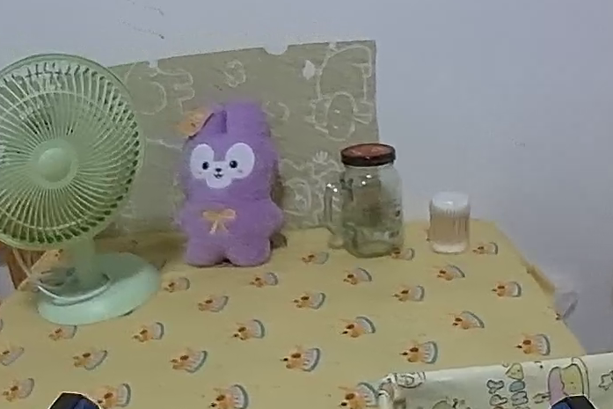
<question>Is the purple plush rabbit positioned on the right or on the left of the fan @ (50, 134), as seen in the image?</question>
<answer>Right</answer>
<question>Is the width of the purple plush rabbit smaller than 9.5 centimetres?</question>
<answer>No</answer>
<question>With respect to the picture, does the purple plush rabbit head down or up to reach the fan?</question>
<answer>Up</answer>
